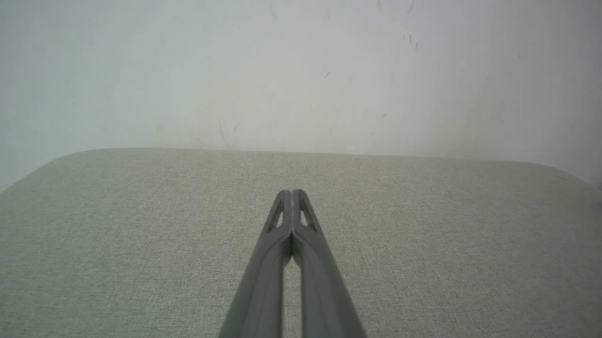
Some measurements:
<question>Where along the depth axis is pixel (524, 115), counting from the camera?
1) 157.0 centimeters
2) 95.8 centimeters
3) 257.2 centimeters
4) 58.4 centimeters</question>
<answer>4</answer>
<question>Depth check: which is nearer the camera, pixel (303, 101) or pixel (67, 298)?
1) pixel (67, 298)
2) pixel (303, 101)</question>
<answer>1</answer>
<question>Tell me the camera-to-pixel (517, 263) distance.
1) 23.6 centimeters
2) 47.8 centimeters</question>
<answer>1</answer>
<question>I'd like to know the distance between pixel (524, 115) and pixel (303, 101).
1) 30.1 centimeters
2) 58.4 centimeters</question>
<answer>2</answer>
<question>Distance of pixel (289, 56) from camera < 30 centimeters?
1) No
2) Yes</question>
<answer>1</answer>
